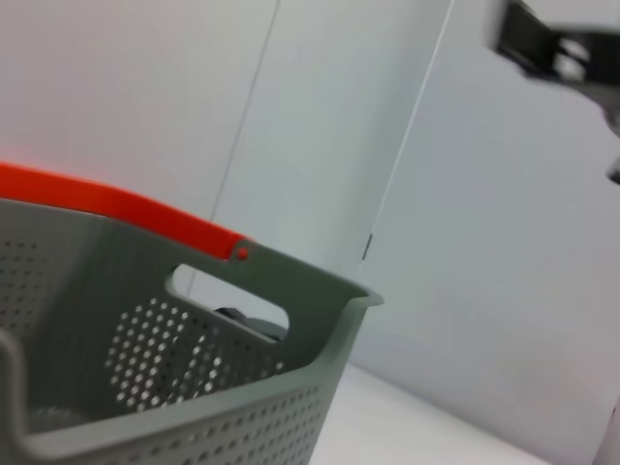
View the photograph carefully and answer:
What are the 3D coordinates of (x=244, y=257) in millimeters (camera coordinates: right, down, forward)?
(-43, 15, 430)

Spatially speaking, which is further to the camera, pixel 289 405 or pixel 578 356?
pixel 578 356

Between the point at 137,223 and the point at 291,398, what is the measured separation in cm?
23.3

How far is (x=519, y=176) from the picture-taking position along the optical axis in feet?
2.669

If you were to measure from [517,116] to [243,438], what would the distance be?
694mm

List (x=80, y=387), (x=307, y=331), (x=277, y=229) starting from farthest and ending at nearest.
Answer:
(x=277, y=229), (x=80, y=387), (x=307, y=331)

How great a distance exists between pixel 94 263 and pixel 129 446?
0.301 metres

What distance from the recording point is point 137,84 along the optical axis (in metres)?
0.468

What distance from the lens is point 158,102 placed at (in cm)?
49.1

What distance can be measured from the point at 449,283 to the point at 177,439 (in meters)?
0.688

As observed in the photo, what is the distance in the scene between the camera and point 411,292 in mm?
874

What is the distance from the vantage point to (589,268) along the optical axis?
77.2 centimetres

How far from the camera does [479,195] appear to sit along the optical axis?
83.7 cm

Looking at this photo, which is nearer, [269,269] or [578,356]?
[269,269]

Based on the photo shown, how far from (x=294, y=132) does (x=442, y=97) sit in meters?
0.305

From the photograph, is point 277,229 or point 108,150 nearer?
point 108,150

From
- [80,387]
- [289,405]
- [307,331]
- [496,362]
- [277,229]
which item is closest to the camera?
[289,405]

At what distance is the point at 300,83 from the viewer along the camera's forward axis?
0.646 meters

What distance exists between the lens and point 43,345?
1.480ft

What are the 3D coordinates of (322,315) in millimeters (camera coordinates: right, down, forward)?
(13, 53, 397)

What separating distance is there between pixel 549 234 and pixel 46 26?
654mm

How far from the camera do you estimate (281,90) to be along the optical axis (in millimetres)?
621

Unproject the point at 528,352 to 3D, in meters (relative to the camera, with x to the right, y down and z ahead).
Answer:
(0.303, 0.156, 0.800)
